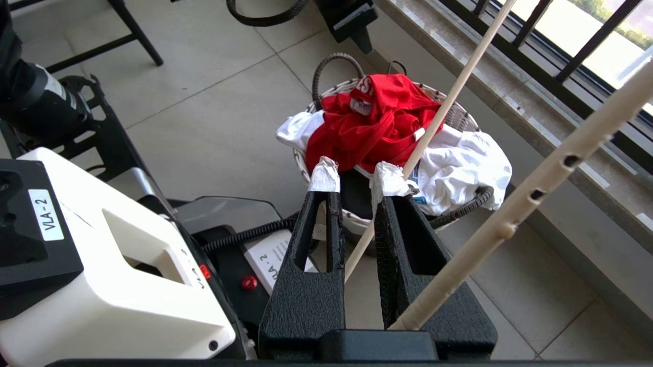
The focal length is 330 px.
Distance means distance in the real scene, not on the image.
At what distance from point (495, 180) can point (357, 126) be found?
26.1cm

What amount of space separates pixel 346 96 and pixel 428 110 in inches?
6.34

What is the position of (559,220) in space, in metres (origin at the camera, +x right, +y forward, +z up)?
(0.567, 0.813, -0.090)

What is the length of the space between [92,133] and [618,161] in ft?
3.566

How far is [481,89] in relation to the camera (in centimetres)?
79.7

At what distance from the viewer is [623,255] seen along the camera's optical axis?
0.715 meters

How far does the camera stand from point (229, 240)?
0.652 meters

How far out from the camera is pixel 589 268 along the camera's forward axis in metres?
0.811

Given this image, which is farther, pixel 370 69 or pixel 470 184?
pixel 370 69

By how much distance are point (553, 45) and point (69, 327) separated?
0.935 m

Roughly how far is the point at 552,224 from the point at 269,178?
768mm

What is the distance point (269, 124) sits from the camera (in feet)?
3.508

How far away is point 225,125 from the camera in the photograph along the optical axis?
1070 millimetres

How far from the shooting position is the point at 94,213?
266mm

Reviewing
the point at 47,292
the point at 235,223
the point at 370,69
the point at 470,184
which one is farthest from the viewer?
the point at 370,69

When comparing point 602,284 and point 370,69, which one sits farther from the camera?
point 370,69

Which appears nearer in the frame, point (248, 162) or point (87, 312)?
point (87, 312)

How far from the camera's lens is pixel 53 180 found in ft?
0.785

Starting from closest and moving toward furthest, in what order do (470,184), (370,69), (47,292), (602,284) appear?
(47,292) → (470,184) → (602,284) → (370,69)

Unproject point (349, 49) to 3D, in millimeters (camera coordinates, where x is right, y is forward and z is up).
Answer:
(75, 1195, 483)

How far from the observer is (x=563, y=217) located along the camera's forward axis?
0.797 m

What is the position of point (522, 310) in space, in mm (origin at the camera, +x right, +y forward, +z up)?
(484, 827, -317)

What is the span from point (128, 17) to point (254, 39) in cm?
40.0
